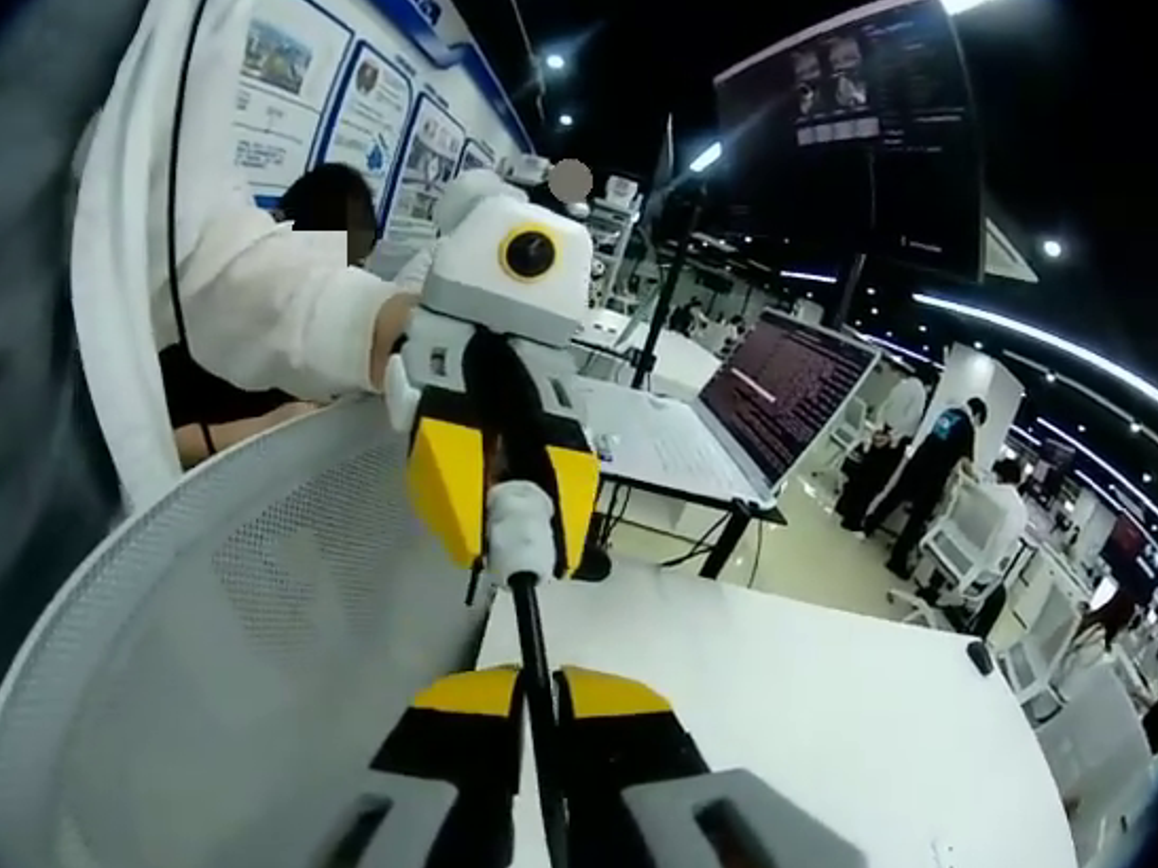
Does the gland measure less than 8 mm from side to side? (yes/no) No
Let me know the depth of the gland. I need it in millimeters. 127 mm
